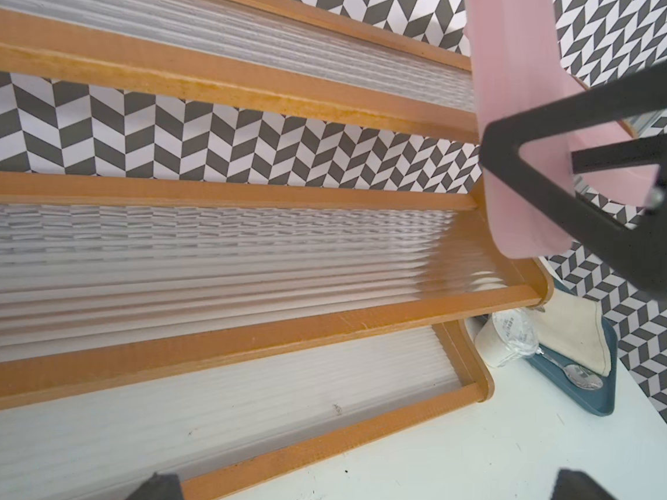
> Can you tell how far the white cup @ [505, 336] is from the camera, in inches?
19.5 inches
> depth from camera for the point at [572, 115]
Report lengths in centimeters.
13.3 centimeters
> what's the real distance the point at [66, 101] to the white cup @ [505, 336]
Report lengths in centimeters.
52.2 centimeters
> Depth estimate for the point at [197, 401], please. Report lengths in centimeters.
35.2 centimeters
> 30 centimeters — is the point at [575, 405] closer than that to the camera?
No
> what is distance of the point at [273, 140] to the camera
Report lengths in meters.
0.447 meters
